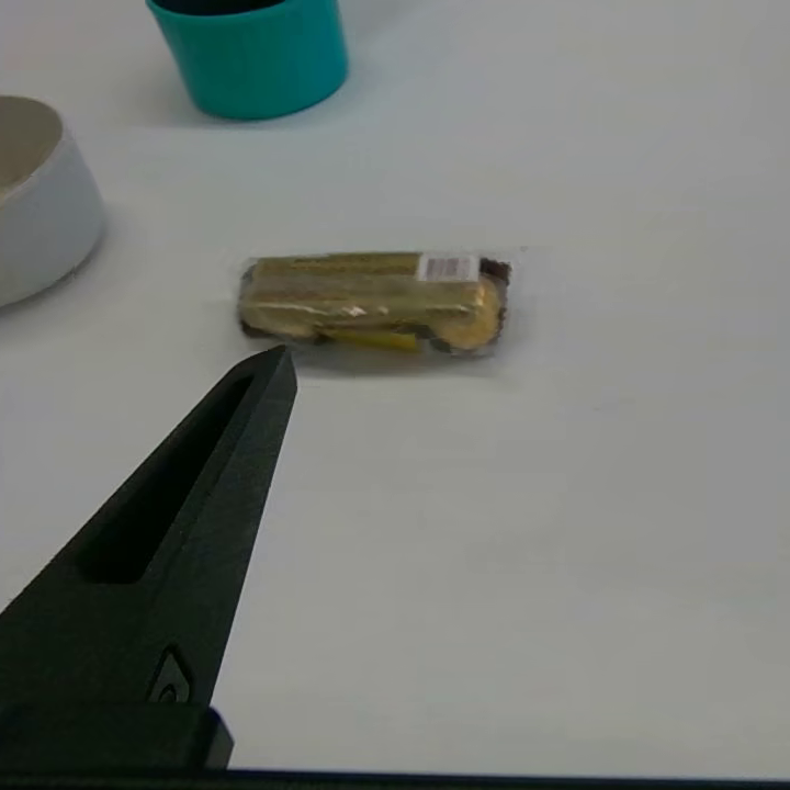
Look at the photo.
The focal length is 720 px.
Question: If a robot misplaced the plastic-wrapped brown bar onto the teal cup's location, which direction in the image fixes it, left or right?
Answer: right

Question: To swap the places of the plastic-wrapped brown bar and the teal cup, which way in the image must the plastic-wrapped brown bar move, left or right?
Answer: left

